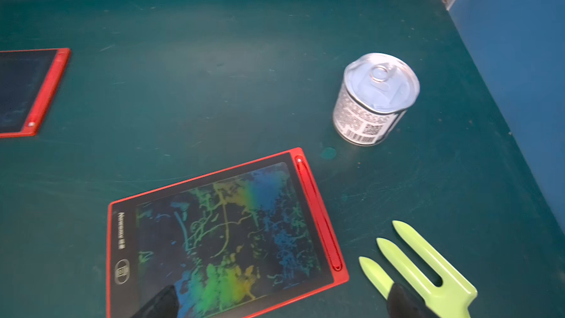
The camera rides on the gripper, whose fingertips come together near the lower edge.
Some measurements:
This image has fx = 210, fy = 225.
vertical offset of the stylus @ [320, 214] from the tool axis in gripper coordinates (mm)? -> It's 53 mm down in the gripper's frame.
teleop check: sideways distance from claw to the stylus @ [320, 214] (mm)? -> Around 46 mm to the right.
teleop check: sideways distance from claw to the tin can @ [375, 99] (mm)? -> Around 101 mm to the right.
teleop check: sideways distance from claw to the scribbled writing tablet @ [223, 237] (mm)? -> Around 60 mm to the left.
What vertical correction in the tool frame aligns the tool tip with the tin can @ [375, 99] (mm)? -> It's 57 mm up in the gripper's frame.
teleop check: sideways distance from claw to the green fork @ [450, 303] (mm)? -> Around 163 mm to the right.
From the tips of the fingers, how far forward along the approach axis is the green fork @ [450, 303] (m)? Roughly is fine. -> 0.07 m or so.
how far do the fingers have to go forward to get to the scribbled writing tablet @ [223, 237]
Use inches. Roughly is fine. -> Around 5 in to go.
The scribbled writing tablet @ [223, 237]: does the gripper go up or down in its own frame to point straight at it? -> Go down.
